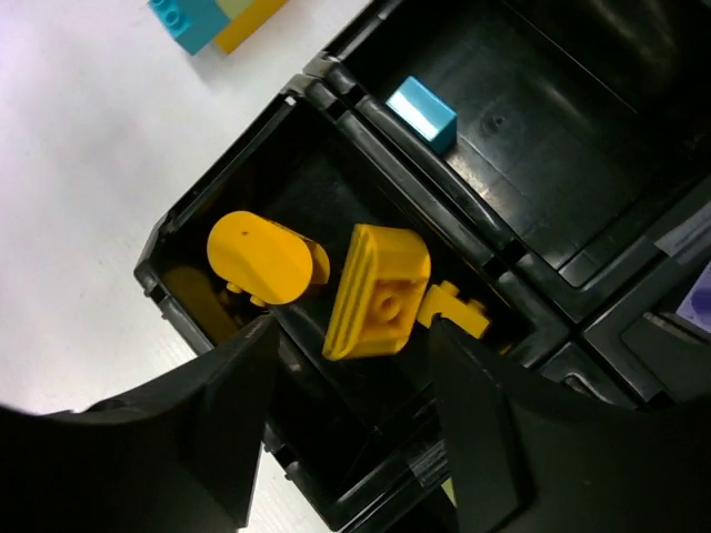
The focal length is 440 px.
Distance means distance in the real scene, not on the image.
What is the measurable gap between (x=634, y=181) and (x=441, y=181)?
122 millimetres

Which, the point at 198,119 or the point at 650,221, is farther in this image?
the point at 198,119

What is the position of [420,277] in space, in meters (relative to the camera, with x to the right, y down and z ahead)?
(0.031, 0.006, 0.201)

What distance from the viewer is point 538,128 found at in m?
0.233

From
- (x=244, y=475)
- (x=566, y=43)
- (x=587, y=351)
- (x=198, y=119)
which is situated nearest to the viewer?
(x=244, y=475)

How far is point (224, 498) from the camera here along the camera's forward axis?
3.65 inches

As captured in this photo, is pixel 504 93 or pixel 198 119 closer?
pixel 504 93

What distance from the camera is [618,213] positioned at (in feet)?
0.721

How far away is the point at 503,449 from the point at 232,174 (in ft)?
0.631

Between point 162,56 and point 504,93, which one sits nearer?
point 504,93

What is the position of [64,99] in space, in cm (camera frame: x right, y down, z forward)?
(-20.3, -11.7, 30.6)

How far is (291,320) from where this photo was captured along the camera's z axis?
0.839ft

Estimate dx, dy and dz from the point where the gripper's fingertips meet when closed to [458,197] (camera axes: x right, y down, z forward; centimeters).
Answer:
(4.0, -4.6, 1.6)

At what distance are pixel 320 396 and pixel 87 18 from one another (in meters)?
0.307

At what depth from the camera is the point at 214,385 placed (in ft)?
0.288

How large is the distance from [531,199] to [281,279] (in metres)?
0.138

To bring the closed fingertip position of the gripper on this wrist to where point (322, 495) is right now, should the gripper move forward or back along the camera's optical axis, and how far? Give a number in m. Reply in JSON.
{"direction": "forward", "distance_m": 0.021}

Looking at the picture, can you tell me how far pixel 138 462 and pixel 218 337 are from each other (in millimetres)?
142

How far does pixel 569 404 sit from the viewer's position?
7.3 centimetres

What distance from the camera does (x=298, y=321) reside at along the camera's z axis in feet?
0.836

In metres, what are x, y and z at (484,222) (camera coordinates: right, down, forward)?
(0.050, -0.016, 0.163)

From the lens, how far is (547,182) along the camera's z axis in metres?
0.230

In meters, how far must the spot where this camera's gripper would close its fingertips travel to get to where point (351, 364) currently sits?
0.102

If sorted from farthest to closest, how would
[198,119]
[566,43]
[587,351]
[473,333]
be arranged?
[198,119] > [566,43] > [473,333] > [587,351]

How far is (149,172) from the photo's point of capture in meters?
0.287

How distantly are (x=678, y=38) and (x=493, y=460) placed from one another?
0.605 ft

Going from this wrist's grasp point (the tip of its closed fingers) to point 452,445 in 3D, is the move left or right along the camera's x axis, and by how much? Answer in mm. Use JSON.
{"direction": "right", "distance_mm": 26}
